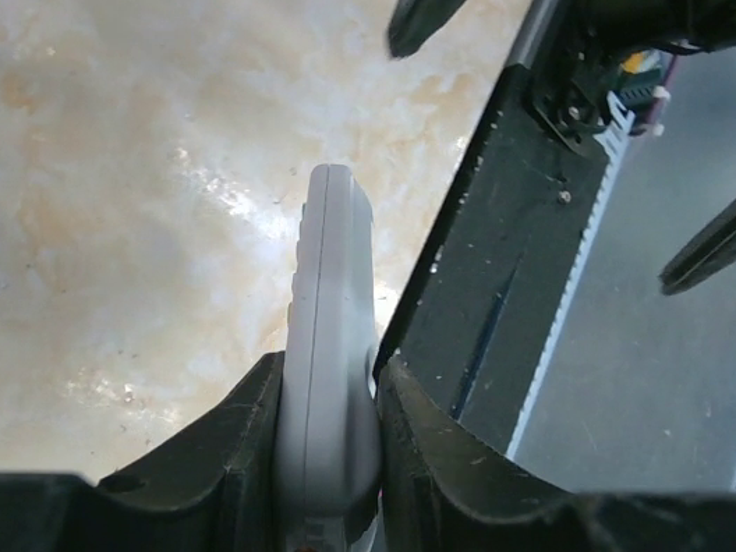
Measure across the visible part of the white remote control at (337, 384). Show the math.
True span ≈ 1.8 cm
Edge pixels: (283, 384), (368, 384)
Apparent span = 368 − 283 = 85 px
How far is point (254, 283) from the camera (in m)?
0.285
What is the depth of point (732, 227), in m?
0.115
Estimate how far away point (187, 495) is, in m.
0.068
